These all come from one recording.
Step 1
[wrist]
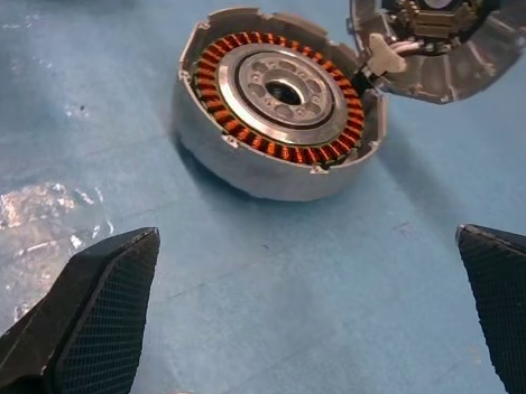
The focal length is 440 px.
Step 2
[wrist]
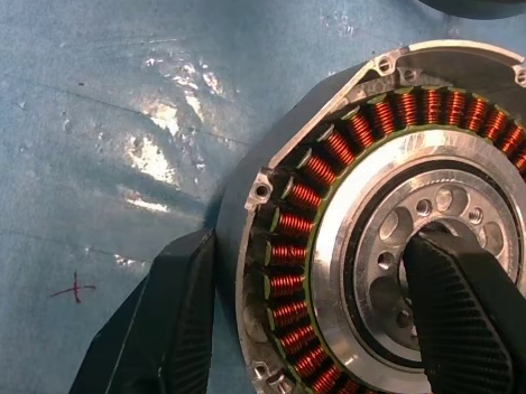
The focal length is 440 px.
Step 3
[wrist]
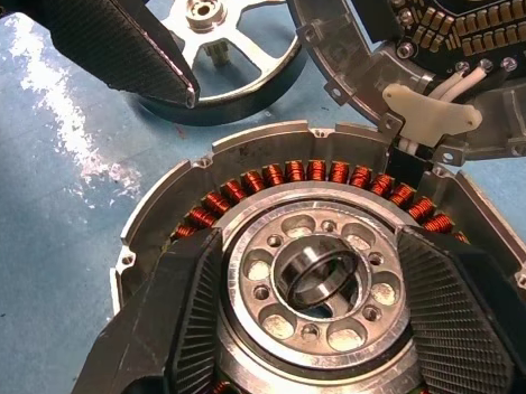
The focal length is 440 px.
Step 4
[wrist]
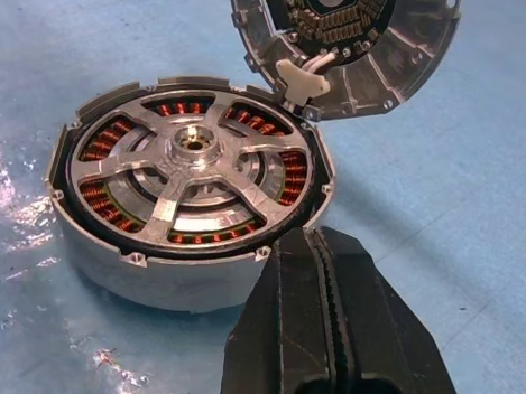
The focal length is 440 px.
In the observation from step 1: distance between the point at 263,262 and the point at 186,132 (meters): 0.063
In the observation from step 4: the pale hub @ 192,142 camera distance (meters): 0.153
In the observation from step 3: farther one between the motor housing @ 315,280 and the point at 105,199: point at 105,199
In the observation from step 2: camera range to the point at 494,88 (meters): 0.104
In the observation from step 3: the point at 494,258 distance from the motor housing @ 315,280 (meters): 0.044
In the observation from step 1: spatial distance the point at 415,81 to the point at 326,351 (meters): 0.122
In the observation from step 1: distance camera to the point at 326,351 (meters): 0.172
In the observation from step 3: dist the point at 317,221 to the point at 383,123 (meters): 0.033
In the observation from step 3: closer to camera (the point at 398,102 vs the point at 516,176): point at 398,102
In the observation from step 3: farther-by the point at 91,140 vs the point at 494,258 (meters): 0.072
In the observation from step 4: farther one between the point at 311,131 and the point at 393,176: point at 393,176
